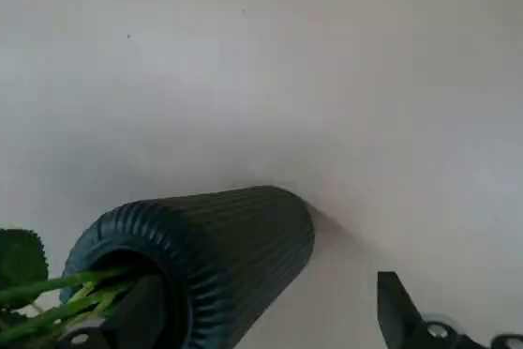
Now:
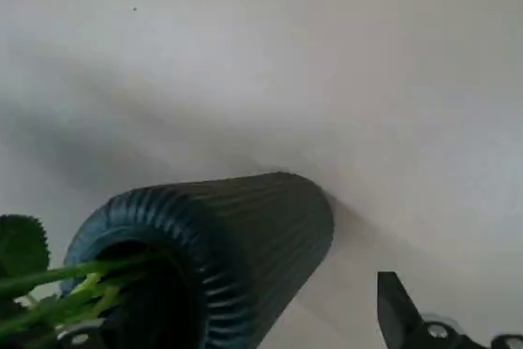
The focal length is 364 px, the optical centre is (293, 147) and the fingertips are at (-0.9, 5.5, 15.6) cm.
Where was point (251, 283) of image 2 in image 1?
[232, 289]
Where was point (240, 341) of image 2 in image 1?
[219, 340]
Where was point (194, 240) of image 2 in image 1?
[179, 250]
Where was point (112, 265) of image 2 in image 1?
[106, 274]
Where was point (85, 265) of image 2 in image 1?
[82, 275]
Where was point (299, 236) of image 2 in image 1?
[280, 248]
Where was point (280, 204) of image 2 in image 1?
[262, 217]
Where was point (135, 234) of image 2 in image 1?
[121, 245]
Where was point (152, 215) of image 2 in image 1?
[136, 228]
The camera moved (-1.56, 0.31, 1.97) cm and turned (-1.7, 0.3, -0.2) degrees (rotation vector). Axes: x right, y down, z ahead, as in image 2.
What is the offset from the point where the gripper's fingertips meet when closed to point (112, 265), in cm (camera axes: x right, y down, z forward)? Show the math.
Match in image 1: (106, 274)
Lens distortion: small
With the camera's turn undone = (106, 274) rotated by (1.7, -0.3, 0.2) degrees = (105, 262)
Disparity in x = 105 - 112 = -7 px, too small to triangulate
Depth by eye ≈ 15.1 cm
Right of the camera = (x - centre x) * depth / focal length = (112 - 293) * 15.1 / 364 = -7.5 cm
Down from the camera = (y - centre y) * depth / focal length = (265 - 147) * 15.1 / 364 = 4.9 cm
Offset = (right, down, depth) - fingertips = (-7.5, 4.9, 15.1) - (-0.9, 5.5, 15.6) = (-6.6, -0.6, -0.5) cm
Between the fingers? no
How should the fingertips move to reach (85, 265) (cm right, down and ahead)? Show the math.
Match in image 1: (82, 275)
Lens distortion: small
With the camera's turn undone = (82, 275) rotated by (1.7, -0.3, 0.2) degrees = (81, 263)
Disparity in x = 81 - 85 = -4 px, too small to triangulate
Depth by eye ≈ 14.7 cm
Right of the camera = (x - centre x) * depth / focal length = (85 - 293) * 14.7 / 364 = -8.4 cm
Down from the camera = (y - centre y) * depth / focal length = (265 - 147) * 14.7 / 364 = 4.8 cm
Offset = (right, down, depth) - fingertips = (-8.4, 4.8, 14.7) - (-0.9, 5.5, 15.6) = (-7.5, -0.7, -0.9) cm
Between the fingers? no
